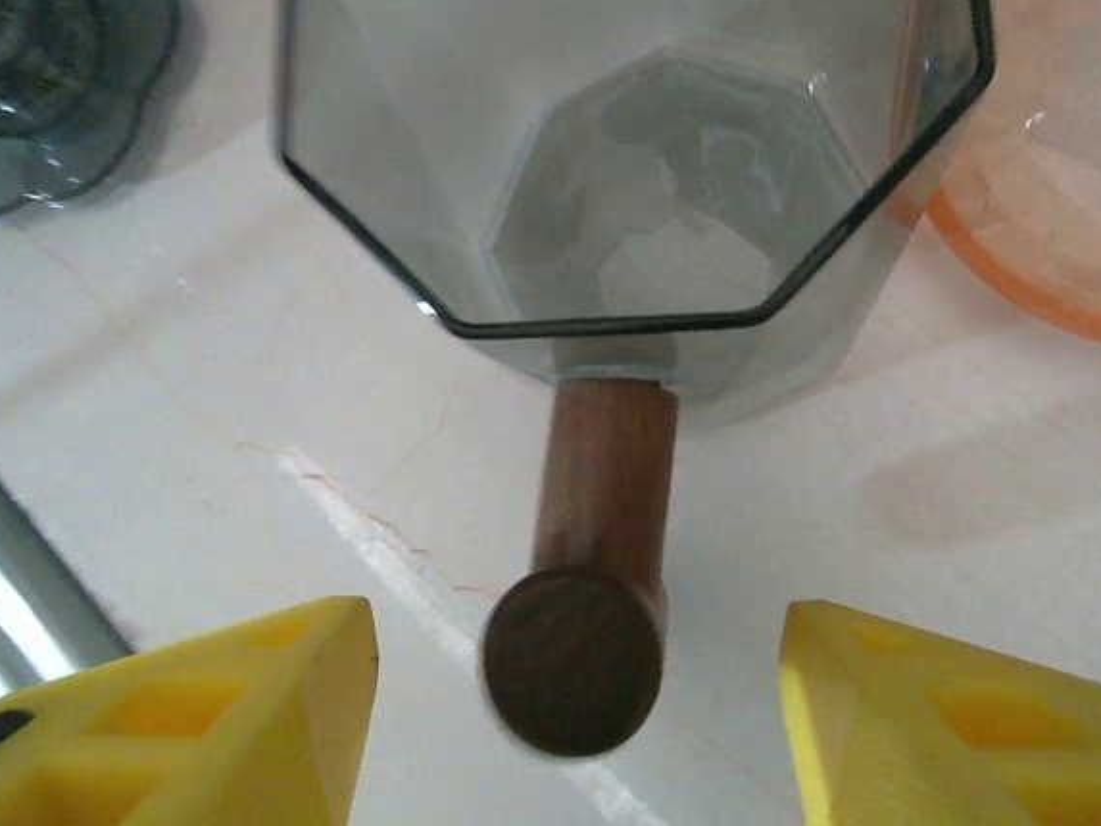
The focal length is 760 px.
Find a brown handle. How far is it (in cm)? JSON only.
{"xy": [577, 629], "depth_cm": 7.5}
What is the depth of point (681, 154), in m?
0.17
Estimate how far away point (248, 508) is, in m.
0.19
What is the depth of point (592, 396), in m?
0.09
